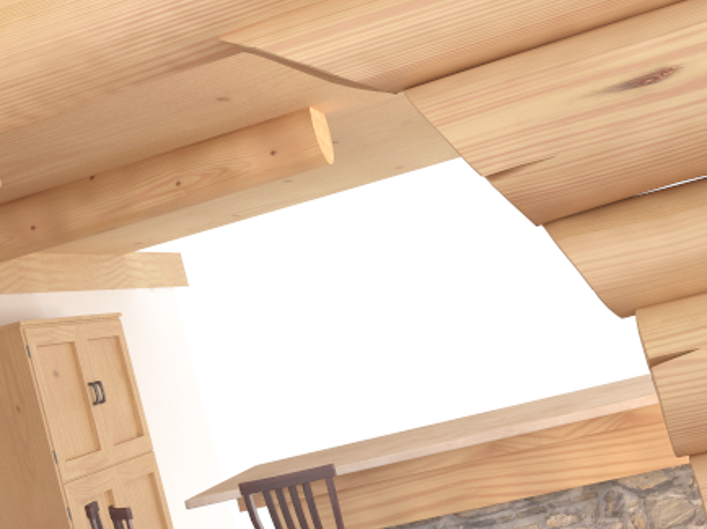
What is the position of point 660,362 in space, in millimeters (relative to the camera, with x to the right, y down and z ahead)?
(878, 285, 4268)

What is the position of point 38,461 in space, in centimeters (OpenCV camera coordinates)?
(-202, 127, 910)

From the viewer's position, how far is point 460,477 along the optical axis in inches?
239

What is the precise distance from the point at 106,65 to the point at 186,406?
9249mm

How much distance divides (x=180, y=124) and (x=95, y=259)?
5.21 metres

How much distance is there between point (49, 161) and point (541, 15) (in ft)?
12.1

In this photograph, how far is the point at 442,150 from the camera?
38.1ft

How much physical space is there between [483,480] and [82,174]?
3.23m

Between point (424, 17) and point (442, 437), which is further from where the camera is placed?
point (442, 437)

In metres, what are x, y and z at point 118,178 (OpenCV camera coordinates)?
(-1.33, -0.49, 8.15)

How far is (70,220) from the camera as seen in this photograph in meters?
8.19

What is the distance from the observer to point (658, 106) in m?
4.22

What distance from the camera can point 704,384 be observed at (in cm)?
421

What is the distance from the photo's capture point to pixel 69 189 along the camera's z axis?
8220 mm

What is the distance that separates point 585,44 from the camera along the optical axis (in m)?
4.35

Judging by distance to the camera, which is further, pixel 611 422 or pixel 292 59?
pixel 611 422

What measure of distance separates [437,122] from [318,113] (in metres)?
3.82

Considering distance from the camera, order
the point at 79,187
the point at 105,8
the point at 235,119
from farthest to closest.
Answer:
the point at 79,187 → the point at 235,119 → the point at 105,8

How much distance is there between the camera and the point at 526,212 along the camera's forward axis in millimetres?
4409

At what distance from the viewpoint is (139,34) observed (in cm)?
462

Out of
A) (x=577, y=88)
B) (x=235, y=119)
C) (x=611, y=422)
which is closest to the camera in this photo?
(x=577, y=88)

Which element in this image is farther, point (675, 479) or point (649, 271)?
point (675, 479)

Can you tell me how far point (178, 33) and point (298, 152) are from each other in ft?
10.9
